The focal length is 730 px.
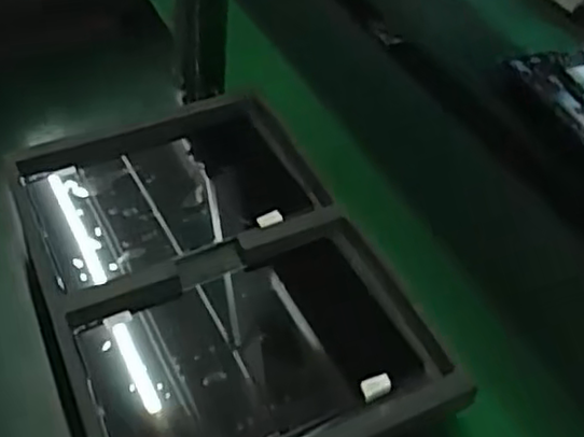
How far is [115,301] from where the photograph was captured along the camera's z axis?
64.2 centimetres

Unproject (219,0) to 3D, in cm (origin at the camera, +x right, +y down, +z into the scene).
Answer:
(-9.1, -27.2, 89.1)

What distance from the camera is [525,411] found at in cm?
77.2

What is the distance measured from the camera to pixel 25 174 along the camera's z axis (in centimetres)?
75.0

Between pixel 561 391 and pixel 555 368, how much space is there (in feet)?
0.09

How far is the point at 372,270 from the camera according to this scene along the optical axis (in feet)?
2.25

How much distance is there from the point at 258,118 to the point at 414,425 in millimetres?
379

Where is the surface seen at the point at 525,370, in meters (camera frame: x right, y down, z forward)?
(0.251, 0.163, 0.801)

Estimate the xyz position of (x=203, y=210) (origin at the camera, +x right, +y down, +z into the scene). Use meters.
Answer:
(-0.090, -0.009, 0.727)

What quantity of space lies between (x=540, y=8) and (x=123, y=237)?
3.301 feet

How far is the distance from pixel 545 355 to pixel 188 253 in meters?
0.41

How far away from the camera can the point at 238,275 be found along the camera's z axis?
68.7cm

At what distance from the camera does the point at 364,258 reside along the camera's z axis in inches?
27.19

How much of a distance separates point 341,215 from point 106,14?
0.56 m

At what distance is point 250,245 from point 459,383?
0.749ft

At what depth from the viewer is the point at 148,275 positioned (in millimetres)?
652

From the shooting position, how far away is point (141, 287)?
0.65 m

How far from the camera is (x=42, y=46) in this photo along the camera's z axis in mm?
1054
